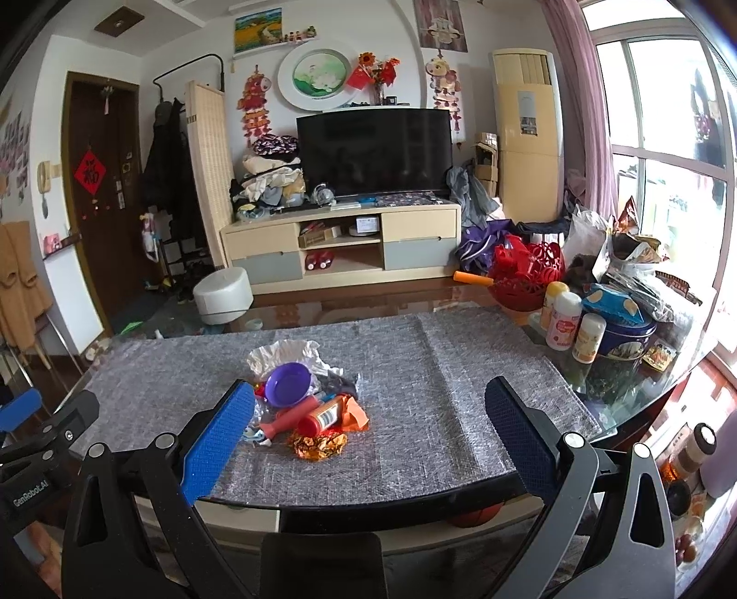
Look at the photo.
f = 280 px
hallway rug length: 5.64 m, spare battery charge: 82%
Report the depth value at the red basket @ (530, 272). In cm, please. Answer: It's roughly 56.0 cm from the lens.
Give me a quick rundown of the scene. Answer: It's a cluttered living room seen from behind a table with a grey cloth on it, and two black gripper arms with blue pads reach in from the bottom. A small pile of wrappers and plastic items sits on the cloth. Behind it are a TV on a low cabinet, a dark door on the left and big windows on the right.
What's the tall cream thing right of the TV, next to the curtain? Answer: It looks like a floor-standing air conditioner.
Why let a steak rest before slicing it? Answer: Resting lets the juices settle back into the meat so less runs out when you cut it.
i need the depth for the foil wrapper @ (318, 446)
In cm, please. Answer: About 30.3 cm.
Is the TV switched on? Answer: No, the screen is dark.
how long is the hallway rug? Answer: 5.64 m
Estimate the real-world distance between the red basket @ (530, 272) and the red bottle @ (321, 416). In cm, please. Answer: Best guess: 52.5 cm.
